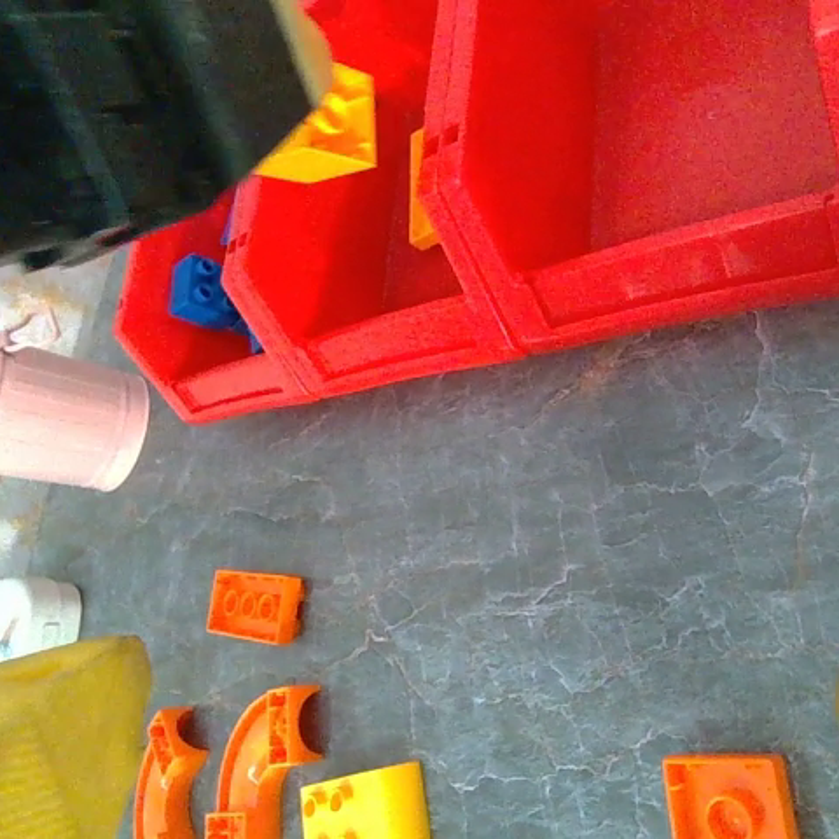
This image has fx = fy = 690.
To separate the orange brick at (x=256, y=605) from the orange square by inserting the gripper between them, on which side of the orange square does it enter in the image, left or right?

left

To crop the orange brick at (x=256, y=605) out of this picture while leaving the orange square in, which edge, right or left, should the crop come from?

left

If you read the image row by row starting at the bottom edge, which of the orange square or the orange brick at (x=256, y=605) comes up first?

the orange square

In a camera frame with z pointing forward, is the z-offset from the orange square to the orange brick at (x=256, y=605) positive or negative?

positive

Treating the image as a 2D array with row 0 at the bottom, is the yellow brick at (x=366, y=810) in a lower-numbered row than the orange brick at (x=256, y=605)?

yes

